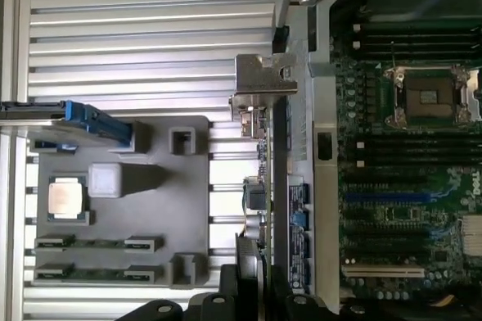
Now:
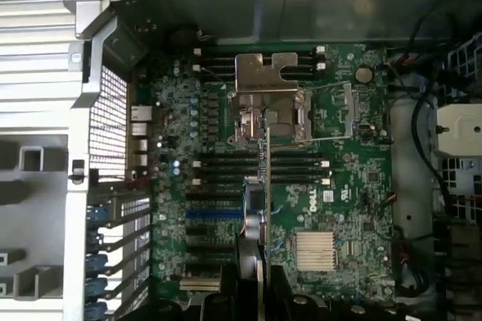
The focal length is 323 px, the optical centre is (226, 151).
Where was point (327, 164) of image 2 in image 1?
out of view
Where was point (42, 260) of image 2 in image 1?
[182, 248]
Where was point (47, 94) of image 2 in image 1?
[180, 74]
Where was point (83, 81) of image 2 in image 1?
[309, 50]
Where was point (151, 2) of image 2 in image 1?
out of view
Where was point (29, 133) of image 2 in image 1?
[161, 114]
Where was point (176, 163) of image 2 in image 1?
hidden
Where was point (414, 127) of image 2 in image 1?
out of view
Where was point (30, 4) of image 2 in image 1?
out of view
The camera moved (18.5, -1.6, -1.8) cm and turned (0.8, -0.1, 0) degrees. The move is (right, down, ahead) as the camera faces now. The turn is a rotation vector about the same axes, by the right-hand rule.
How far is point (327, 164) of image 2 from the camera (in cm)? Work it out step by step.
Match in image 1: out of view, so can't triangulate
Depth ~ 36.6 cm
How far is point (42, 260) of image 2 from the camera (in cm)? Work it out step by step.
Match in image 1: (182, 248)
Lens distortion: small
With the camera's turn undone = (182, 248) rotated by (-0.8, 0.1, 0) degrees = (182, 253)
Shift in x = 182 - 42 = 140 px
Pixels from centre = 182 - 226 = -44 px
Depth = (focal length * move right - pixels from centre * move ahead) / shift = (323 * 18.5 - (-44) * (-1.8)) / 140 = (5975.5 - 79.2) / 140 = 5896.3 / 140 = 42.1 cm
